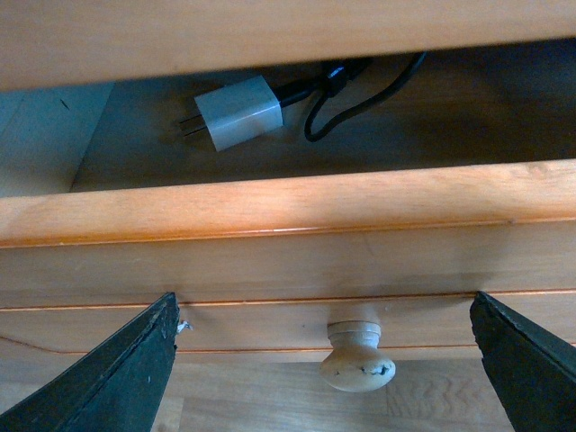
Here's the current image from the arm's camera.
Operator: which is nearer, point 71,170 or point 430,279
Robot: point 430,279
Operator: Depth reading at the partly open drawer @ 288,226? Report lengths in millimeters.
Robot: 71
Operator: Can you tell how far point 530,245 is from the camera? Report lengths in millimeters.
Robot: 76
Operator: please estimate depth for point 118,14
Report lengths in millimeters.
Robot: 80
